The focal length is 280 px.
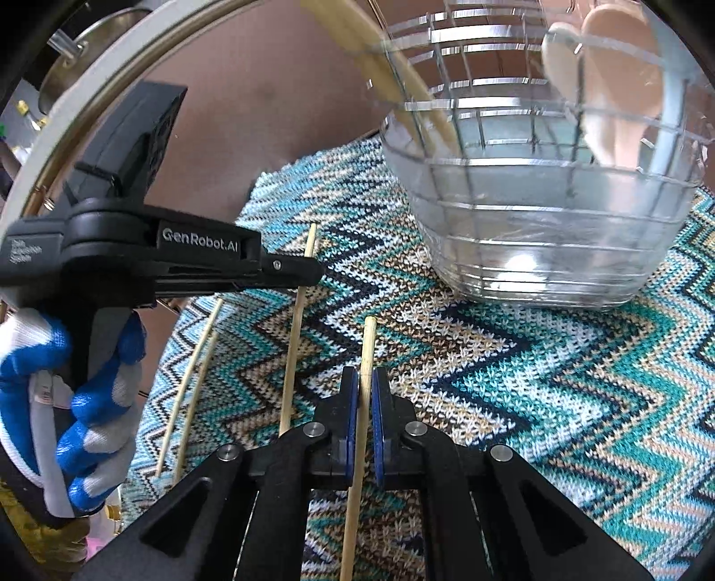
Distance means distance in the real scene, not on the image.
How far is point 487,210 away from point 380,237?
119 mm

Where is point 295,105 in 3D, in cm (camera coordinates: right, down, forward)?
(-9.9, -28.9, 31.5)

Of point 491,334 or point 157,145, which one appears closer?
point 157,145

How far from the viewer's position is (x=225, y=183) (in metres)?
0.341

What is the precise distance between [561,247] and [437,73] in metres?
0.502

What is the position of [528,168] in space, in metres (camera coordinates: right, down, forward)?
(0.049, -0.041, 0.064)

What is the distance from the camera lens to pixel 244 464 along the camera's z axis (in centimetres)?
6.1

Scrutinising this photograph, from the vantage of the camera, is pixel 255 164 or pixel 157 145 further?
pixel 255 164

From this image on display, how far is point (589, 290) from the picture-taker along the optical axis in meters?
0.103

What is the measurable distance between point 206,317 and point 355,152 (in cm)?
24.6

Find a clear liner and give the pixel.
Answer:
(536, 214)

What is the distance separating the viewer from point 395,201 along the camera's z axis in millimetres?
216

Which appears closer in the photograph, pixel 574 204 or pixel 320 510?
pixel 574 204

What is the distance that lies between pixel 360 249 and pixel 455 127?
0.142 metres

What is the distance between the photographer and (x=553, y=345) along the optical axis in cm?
11.7

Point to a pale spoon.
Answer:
(594, 89)

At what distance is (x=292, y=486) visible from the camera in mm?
53

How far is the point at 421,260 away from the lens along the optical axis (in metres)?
0.177

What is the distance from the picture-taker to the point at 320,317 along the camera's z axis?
0.185 meters
